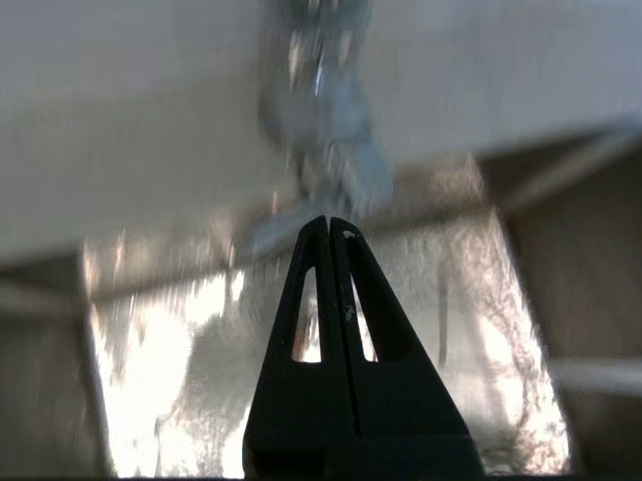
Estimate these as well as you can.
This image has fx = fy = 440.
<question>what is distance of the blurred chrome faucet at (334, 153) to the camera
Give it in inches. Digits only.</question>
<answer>7.9</answer>
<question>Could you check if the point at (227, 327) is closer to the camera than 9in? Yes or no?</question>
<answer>no</answer>
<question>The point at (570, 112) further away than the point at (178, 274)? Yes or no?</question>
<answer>no</answer>
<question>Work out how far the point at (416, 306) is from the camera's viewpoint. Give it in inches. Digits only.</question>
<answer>19.8</answer>
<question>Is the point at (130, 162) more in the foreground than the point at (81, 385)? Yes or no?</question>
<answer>yes</answer>
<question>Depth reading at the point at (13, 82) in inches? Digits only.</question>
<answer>9.5</answer>
